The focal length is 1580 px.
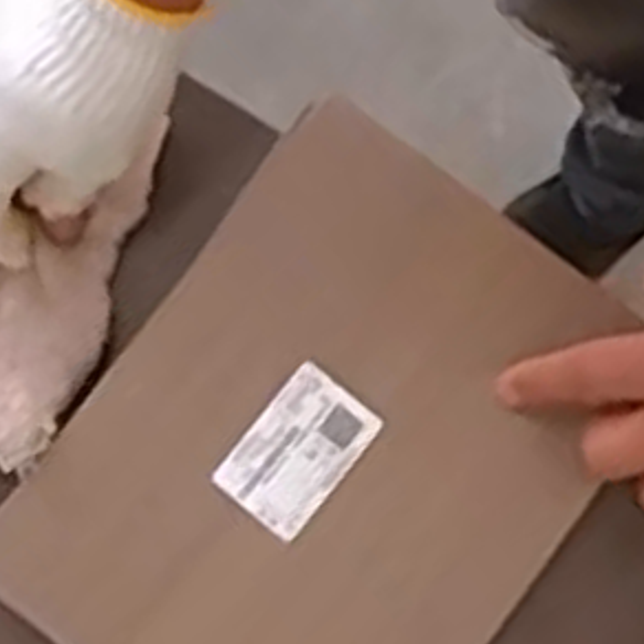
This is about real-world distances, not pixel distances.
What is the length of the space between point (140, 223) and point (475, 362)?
0.152m

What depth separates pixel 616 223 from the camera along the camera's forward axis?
1.218 m

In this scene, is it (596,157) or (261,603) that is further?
(596,157)

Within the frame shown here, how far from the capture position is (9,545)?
0.622 meters

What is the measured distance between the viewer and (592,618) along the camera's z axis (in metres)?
0.660

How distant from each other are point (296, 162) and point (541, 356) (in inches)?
4.99

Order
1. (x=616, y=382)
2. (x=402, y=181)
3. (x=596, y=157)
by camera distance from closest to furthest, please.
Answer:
(x=616, y=382), (x=402, y=181), (x=596, y=157)

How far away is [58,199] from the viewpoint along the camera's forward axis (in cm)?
62.9

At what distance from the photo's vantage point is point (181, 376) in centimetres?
63.0

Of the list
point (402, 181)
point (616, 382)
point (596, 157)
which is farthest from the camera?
point (596, 157)

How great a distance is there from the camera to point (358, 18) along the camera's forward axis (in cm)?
135.7

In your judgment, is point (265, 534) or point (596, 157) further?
point (596, 157)

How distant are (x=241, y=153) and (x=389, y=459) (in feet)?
0.481

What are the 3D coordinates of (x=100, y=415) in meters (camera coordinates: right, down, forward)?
(-0.087, 0.036, 0.626)

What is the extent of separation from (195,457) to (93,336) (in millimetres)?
65

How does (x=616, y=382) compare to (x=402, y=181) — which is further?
(x=402, y=181)

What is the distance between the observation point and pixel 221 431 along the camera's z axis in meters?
0.627

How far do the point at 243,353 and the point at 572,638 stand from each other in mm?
179

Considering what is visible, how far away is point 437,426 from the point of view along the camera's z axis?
624mm

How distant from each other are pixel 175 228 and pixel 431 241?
10.9 centimetres

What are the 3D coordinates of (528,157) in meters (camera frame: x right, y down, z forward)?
(0.167, -0.133, 1.276)

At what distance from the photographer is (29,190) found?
624mm

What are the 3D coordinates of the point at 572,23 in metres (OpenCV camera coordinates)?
(0.129, -0.154, 0.804)
